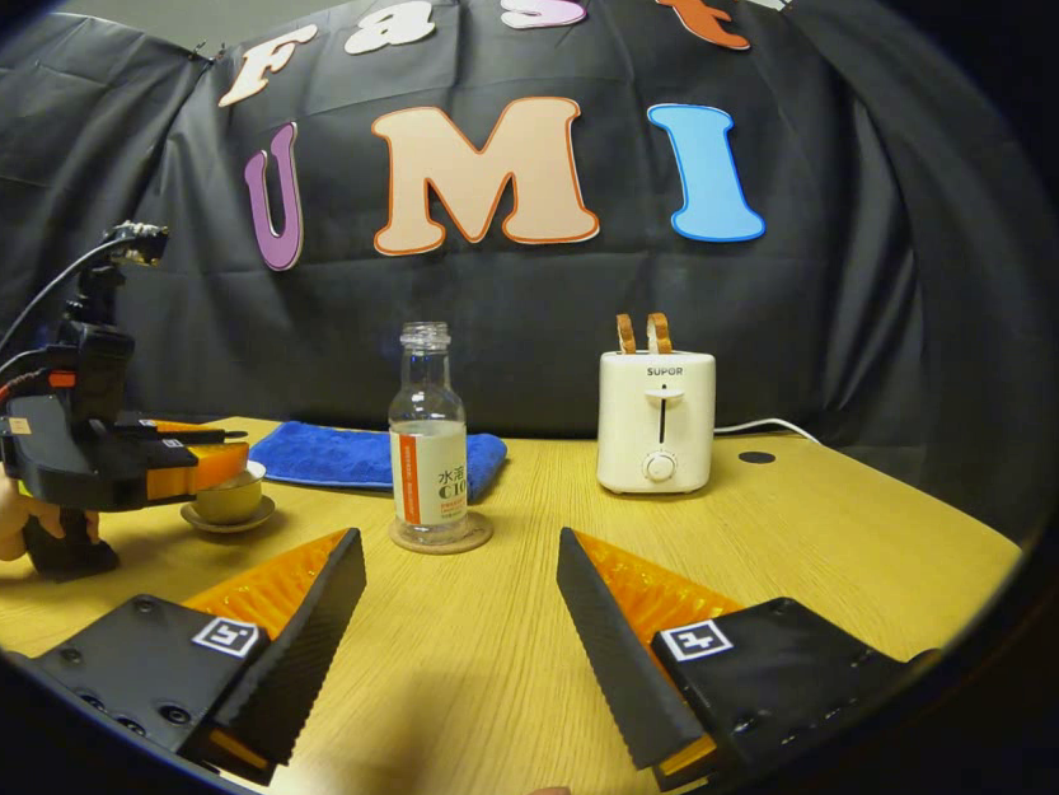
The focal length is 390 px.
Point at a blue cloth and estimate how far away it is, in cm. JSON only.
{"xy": [312, 454], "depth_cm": 46.5}
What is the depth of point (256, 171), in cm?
57.5
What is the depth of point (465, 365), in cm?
62.6
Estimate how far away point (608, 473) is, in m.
0.389
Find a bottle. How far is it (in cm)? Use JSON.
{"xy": [425, 410], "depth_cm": 29.6}
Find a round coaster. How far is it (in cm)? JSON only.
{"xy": [481, 531], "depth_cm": 31.5}
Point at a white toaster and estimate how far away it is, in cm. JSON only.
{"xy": [656, 387], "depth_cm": 36.9}
